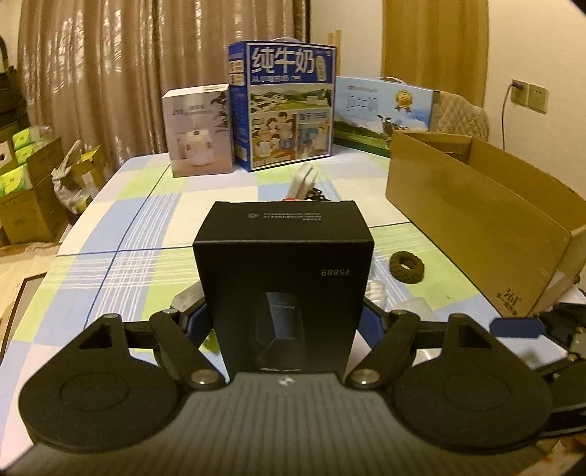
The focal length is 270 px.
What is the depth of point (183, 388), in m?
0.057
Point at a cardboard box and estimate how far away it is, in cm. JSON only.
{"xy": [281, 85], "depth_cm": 51.0}
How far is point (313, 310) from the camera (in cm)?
10.7
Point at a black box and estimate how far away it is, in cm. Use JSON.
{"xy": [284, 270], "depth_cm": 9.7}
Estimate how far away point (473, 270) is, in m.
0.286
